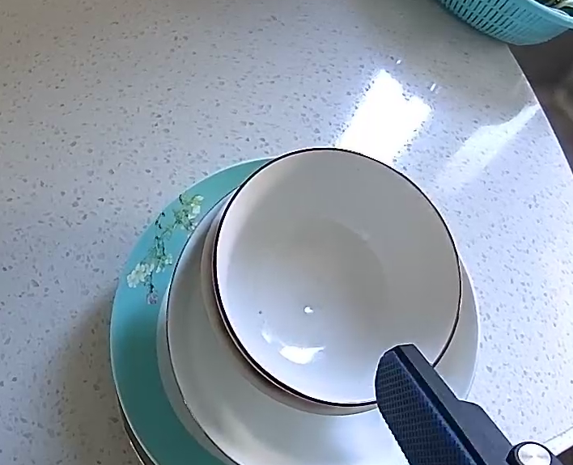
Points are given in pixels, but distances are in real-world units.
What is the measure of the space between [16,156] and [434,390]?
316 mm

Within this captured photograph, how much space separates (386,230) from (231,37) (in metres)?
0.236

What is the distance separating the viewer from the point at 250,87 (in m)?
0.387

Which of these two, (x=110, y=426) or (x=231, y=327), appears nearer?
(x=231, y=327)

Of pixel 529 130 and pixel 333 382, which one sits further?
pixel 529 130

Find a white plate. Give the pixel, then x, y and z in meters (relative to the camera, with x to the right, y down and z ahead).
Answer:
(266, 416), at (-0.006, 0.079, 0.206)

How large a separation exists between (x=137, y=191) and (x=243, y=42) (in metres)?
0.167

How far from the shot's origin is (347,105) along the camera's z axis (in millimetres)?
406

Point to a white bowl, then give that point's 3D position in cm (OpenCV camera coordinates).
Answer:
[336, 274], at (2.6, 2.1, 25.5)

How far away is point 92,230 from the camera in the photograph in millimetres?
309

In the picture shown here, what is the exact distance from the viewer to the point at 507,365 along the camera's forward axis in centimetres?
35.4

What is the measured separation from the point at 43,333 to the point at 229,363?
0.472 feet

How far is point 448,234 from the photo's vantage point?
0.244 m

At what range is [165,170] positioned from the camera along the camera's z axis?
0.340 meters

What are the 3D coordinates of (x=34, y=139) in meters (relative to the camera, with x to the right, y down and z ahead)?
(-0.177, -0.067, 0.321)

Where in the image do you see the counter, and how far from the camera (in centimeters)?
[103,77], 35.6 centimeters

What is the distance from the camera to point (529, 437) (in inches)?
13.24

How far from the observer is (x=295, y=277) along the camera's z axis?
9.68 inches

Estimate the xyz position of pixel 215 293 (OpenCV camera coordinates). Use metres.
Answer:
(-0.029, 0.025, 0.204)

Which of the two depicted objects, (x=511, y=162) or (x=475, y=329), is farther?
(x=511, y=162)
